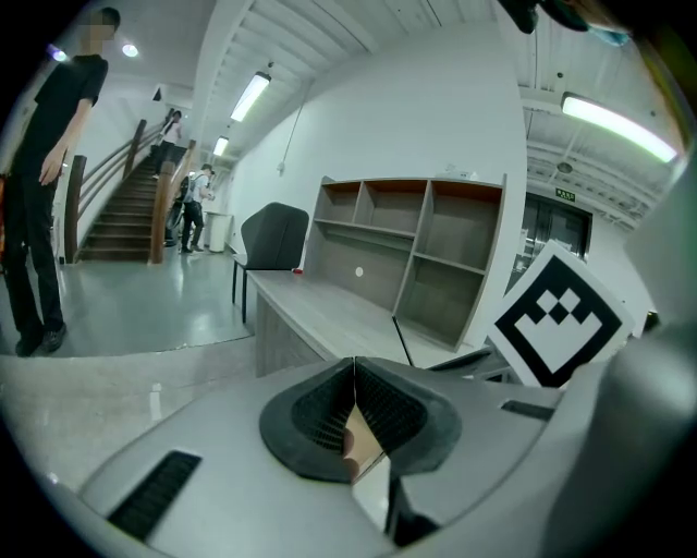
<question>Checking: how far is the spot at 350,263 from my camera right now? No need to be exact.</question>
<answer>0.89 m</answer>
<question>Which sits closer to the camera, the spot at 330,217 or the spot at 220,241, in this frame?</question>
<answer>the spot at 330,217</answer>
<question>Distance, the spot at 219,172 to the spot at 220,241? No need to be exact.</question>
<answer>2.20 m</answer>
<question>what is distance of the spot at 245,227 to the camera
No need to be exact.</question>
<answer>0.81 m</answer>
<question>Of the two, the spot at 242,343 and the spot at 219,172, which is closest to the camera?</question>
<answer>the spot at 242,343</answer>
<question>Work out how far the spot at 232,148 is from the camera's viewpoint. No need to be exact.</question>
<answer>2.80 m</answer>
